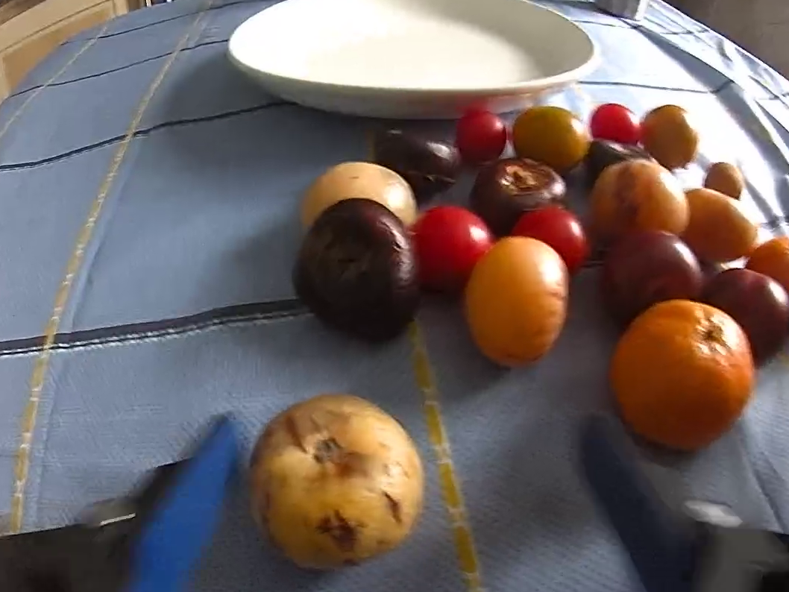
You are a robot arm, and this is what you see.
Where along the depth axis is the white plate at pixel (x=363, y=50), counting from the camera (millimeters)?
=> 311 mm
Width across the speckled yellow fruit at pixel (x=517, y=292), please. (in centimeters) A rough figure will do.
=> 3 cm
